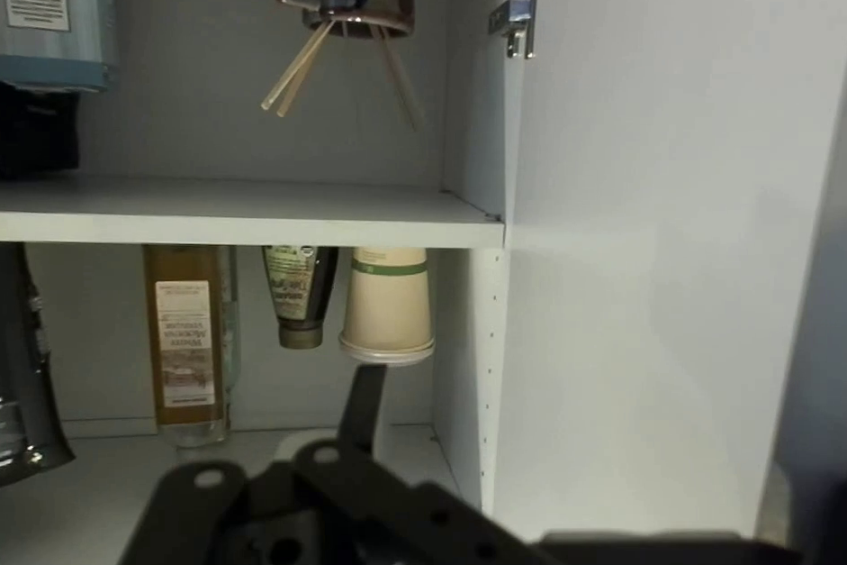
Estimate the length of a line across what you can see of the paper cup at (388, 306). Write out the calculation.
True size ≈ 7.5 cm
Endpoints: (346, 305), (430, 307)
Size in the image = √((430 - 346)² + (307 - 305)²) = 84 px
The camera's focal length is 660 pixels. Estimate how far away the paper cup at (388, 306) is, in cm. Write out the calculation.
Depth = focal length × true size / size in the image = 660 × 7.5 / 84 = 58.9 cm
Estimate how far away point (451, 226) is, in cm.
49.1
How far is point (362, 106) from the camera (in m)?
0.696
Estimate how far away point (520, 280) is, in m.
0.459
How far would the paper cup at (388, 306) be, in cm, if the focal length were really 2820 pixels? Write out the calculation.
Depth = focal length × true size / size in the image = 2820 × 7.5 / 84 = 251.8 cm
